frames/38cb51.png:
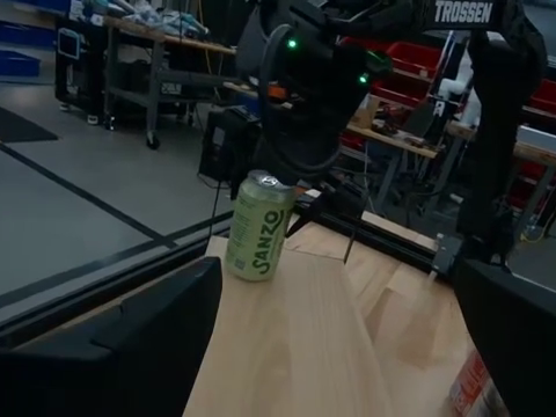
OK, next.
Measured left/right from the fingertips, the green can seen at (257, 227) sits 68 millimetres left.
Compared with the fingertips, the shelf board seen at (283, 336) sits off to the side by 37 millimetres left.
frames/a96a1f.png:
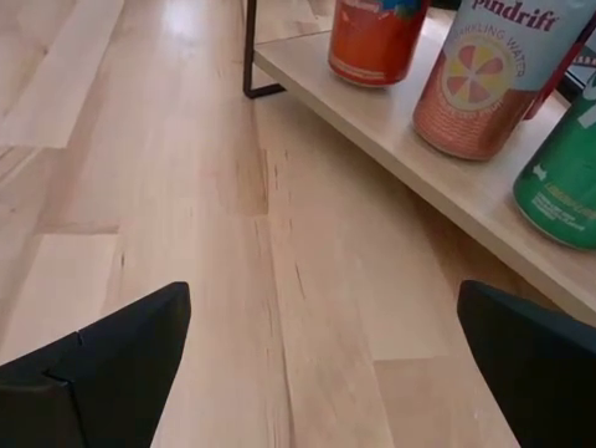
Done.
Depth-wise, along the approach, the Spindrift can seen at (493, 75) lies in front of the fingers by 147 millimetres.
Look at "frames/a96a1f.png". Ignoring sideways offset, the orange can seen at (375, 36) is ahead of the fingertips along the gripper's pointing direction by 224 millimetres.
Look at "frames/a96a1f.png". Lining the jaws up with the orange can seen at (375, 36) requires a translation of 49 millimetres right and 82 millimetres up.
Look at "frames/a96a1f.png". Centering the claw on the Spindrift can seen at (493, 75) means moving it 103 millimetres right and 56 millimetres up.
